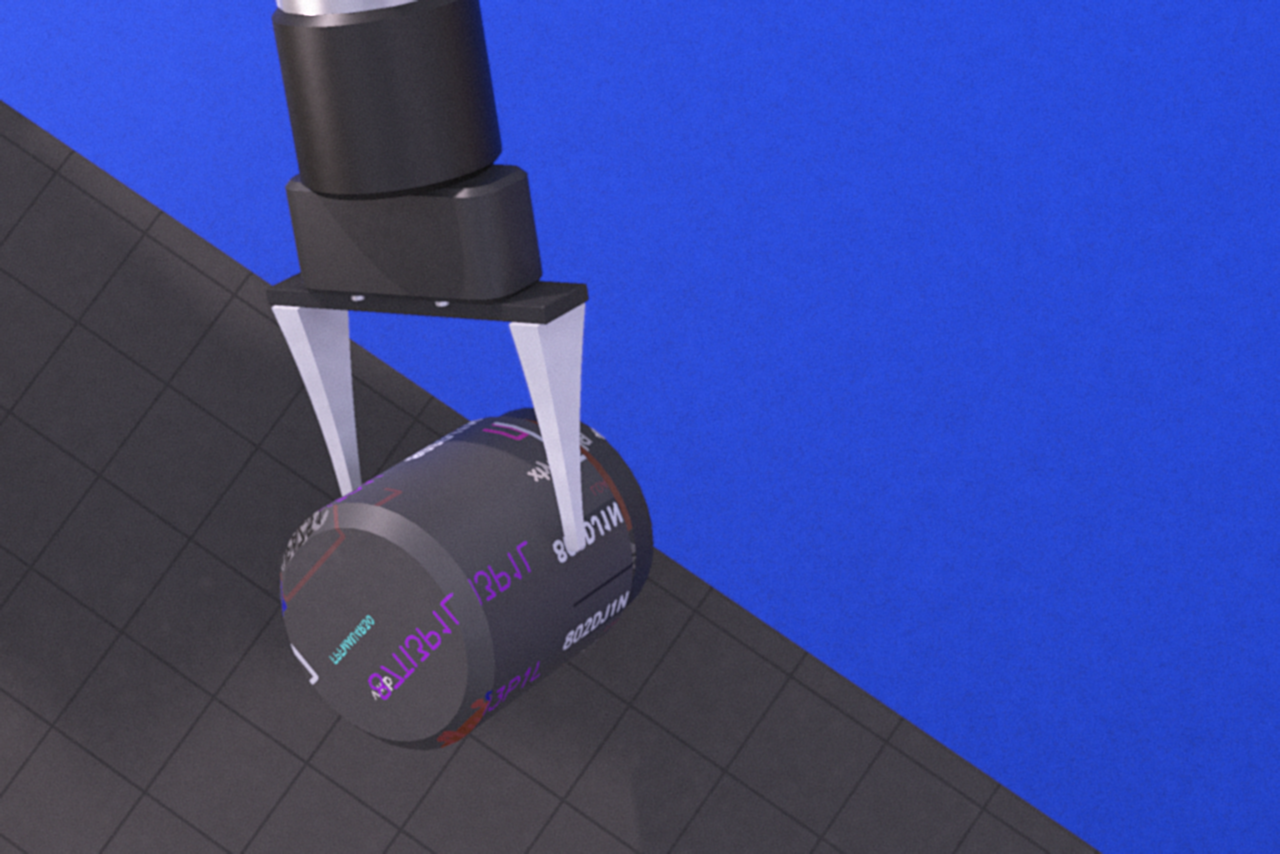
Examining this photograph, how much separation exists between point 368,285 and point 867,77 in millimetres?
1027

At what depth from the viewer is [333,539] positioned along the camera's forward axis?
37.20 inches

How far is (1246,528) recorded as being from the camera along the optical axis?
1867 millimetres

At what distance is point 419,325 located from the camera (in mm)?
1901

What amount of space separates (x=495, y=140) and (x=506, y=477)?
0.360 ft

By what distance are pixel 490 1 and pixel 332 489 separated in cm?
88.9

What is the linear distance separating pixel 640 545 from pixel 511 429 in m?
0.059

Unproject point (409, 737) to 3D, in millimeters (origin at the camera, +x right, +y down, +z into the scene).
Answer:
(-73, 99, 958)

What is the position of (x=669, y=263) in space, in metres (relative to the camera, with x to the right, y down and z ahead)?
(0.019, -0.104, 1.908)

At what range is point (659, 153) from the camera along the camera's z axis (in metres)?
1.923

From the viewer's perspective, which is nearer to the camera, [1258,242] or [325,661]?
[325,661]

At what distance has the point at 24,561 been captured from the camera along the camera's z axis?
1.105 m

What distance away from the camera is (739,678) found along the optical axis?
1.093 meters

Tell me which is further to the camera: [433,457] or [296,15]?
[433,457]

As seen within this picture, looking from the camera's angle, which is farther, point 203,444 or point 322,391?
point 203,444

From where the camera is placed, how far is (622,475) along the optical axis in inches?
39.32

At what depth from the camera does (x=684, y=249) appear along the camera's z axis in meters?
1.910
